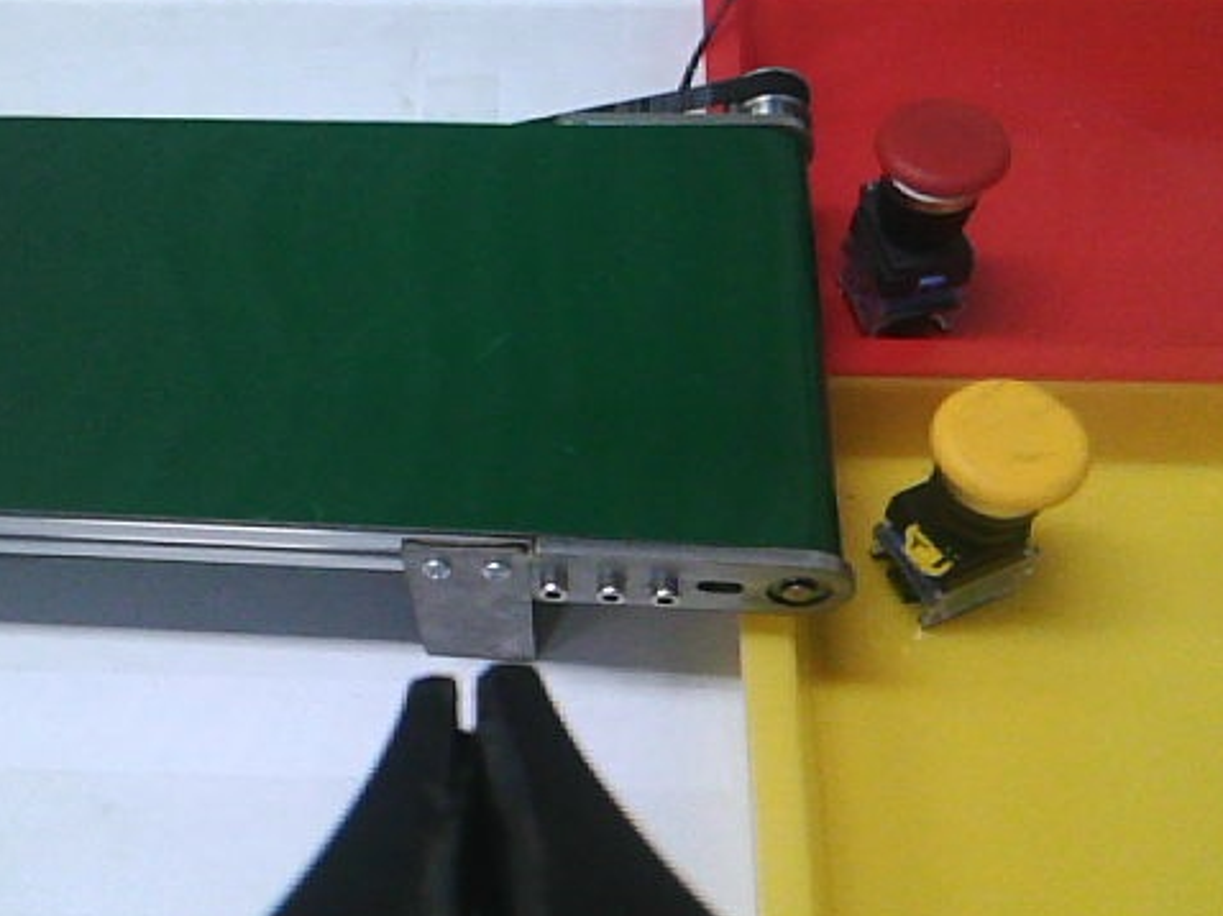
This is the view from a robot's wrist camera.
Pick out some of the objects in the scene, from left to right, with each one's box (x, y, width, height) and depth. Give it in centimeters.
- red push button: [875, 100, 136, 107], 37.4 cm
- yellow push button: [929, 379, 161, 140], 31.7 cm

